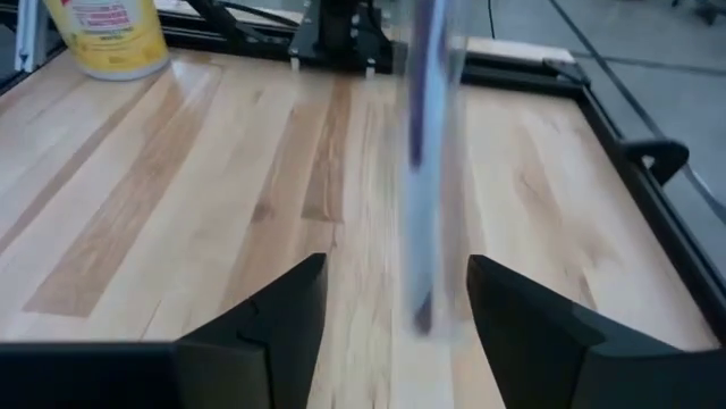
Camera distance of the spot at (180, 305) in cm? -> about 27.4 centimetres
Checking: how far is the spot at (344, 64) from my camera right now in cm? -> about 52.0 centimetres
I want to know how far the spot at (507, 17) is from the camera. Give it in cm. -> about 306.6 centimetres
